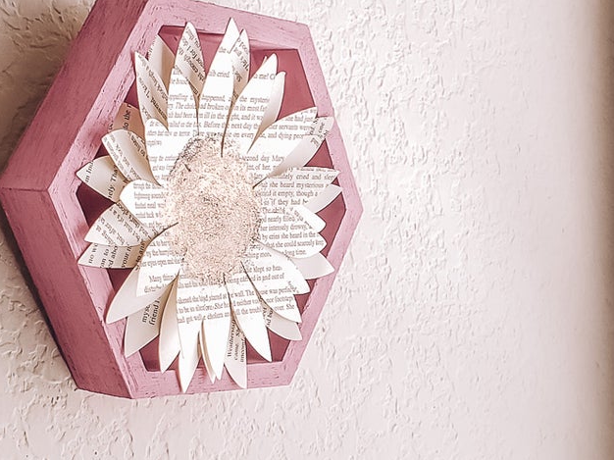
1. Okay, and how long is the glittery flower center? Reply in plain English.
About 0.06 metres, I think.
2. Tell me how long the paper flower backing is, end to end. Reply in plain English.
Best guess, 0.15 metres.
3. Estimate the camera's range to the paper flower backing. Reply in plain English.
Close to 0.70 metres.
